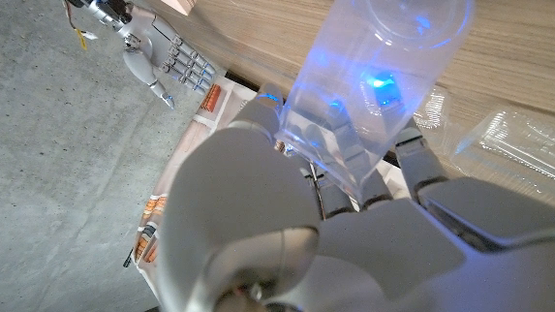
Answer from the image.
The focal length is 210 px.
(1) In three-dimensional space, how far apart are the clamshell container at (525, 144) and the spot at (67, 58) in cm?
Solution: 106.7
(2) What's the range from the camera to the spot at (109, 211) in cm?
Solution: 100.8
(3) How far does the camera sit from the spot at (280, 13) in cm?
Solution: 31.7
